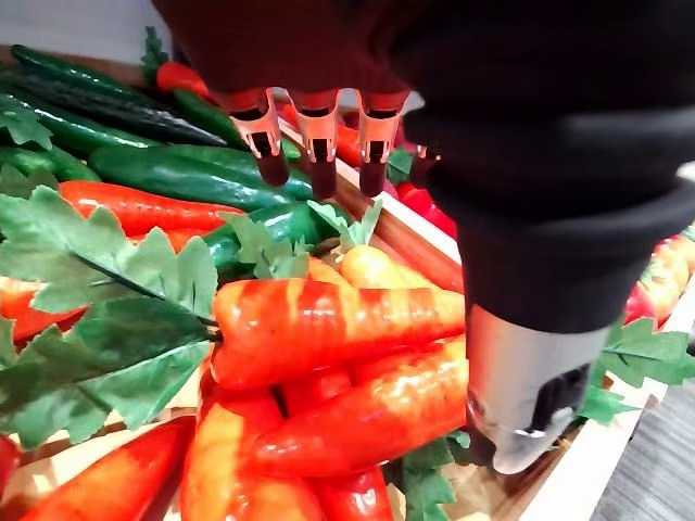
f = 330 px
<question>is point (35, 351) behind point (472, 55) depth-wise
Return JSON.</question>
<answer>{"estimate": true}</answer>
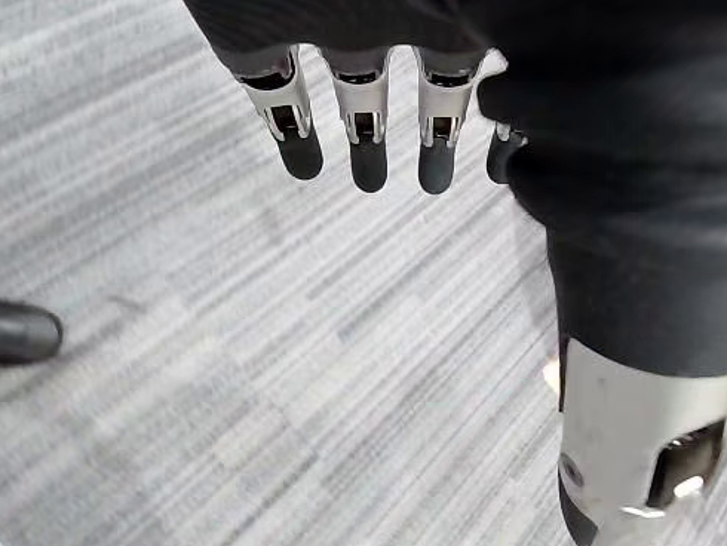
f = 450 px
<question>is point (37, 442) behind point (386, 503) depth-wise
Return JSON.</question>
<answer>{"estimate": false}</answer>
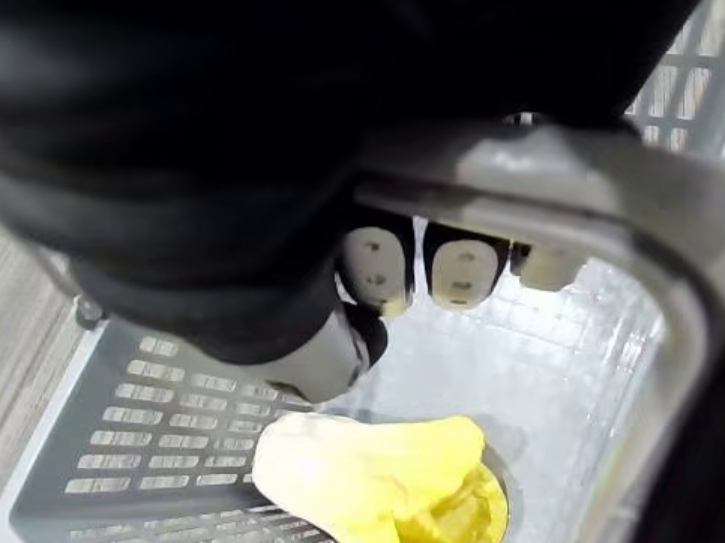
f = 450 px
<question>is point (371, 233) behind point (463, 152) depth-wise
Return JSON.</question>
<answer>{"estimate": true}</answer>
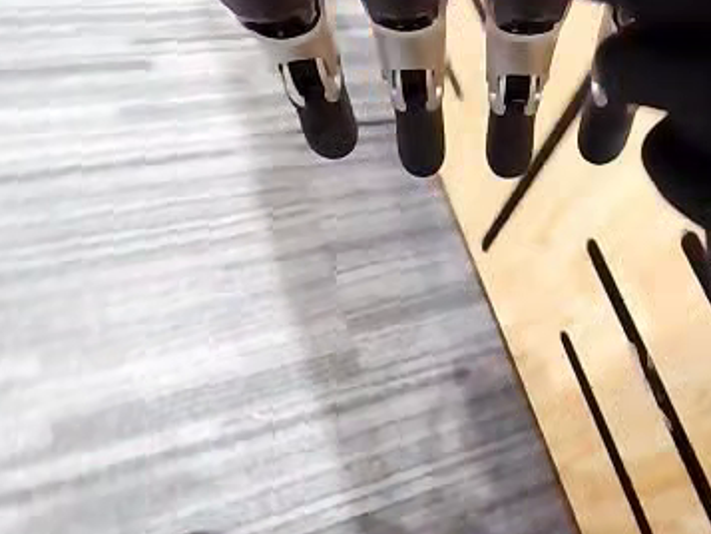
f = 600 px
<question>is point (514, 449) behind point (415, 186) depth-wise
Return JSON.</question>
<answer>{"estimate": false}</answer>
